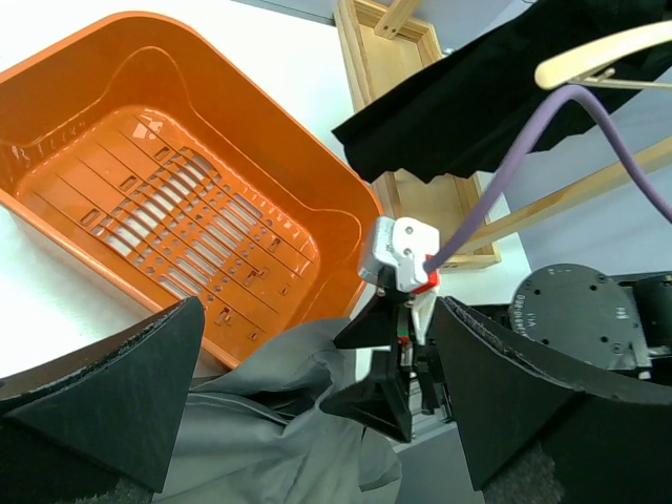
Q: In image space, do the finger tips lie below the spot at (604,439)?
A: no
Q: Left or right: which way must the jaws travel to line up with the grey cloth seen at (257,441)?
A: left
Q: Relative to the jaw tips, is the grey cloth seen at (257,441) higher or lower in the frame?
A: lower
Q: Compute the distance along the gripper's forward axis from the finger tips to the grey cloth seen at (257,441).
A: 0.8 inches
